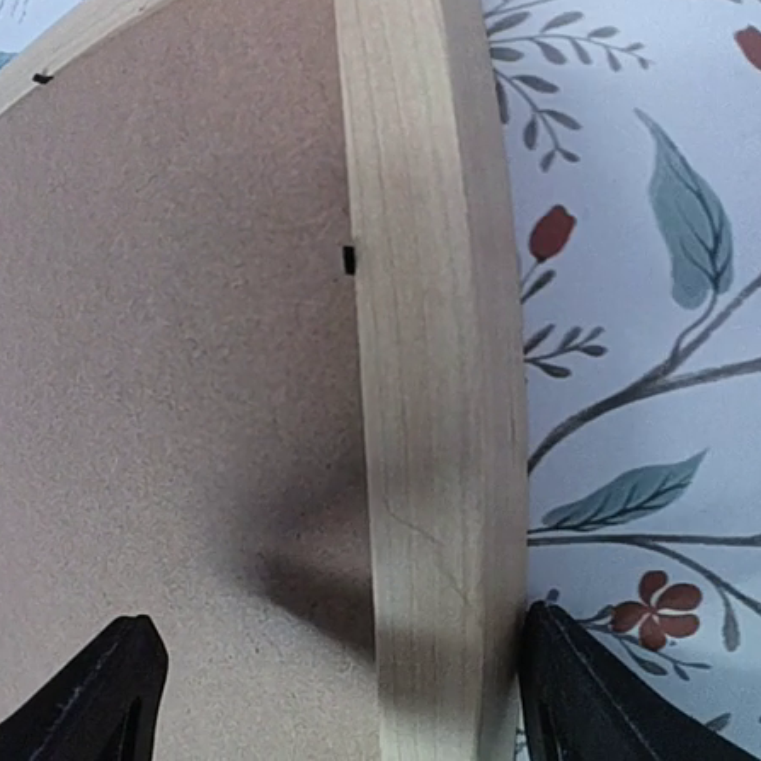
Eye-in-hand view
Operator: How far must the end effector travel sideways and vertically to aim directly at the brown backing board near [114, 351]? Round it. Spell it out.
Robot: left by five centimetres and up by three centimetres
Operator: Advance the TCP 20 centimetres along its approach direction: would it remain short of the brown backing board near [114, 351]?
Robot: no
